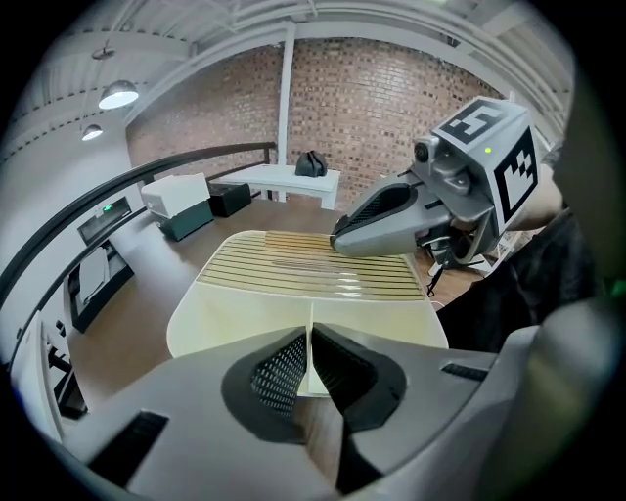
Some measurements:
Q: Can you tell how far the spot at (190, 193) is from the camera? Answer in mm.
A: About 332 millimeters
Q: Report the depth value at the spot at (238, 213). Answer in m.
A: About 0.488 meters
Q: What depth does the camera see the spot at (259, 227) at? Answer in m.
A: About 0.428 meters
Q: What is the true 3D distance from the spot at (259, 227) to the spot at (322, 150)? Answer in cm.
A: About 167.4 centimeters
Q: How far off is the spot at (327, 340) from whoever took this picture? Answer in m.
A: About 0.084 meters
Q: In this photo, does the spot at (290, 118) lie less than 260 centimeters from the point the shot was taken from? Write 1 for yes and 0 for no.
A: 1
